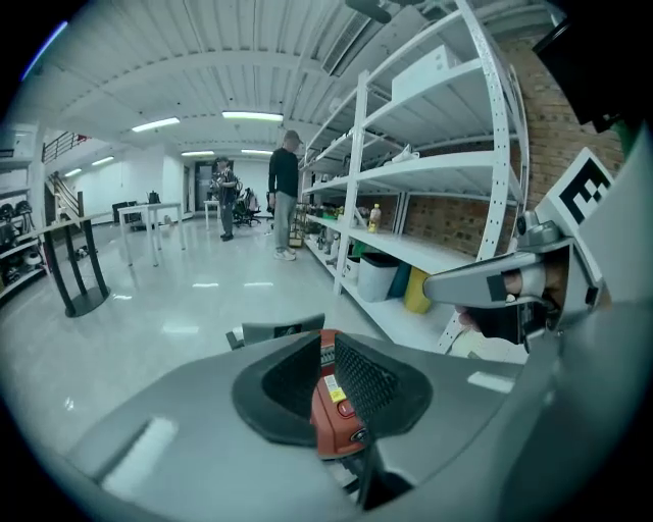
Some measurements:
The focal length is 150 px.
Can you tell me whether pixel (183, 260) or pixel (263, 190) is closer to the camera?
Pixel (183, 260).

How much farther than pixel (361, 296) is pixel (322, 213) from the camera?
About 1.06 meters.

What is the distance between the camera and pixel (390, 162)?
About 0.78 meters.

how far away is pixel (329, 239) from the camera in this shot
About 2.33 meters.

